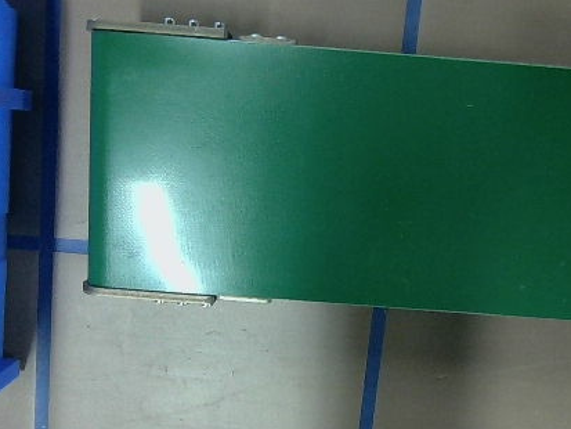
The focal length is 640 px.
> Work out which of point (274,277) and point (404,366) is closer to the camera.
Point (274,277).
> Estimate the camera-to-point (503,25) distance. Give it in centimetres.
~42.6 centimeters.
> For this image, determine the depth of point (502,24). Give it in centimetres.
~42.6 centimeters.
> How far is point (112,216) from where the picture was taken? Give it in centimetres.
~38.4 centimeters.
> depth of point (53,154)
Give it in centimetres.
~45.2 centimeters.
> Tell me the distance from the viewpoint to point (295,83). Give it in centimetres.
~36.9 centimeters.
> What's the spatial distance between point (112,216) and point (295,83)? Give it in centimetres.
~13.2 centimeters.
